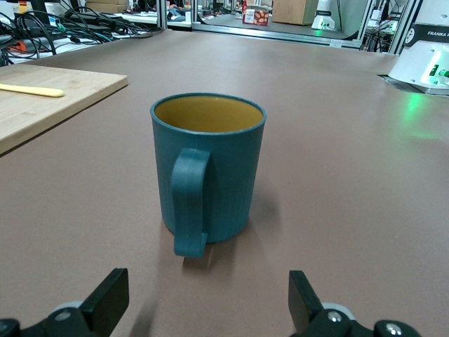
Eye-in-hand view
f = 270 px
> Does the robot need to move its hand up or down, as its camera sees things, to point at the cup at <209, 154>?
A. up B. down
A
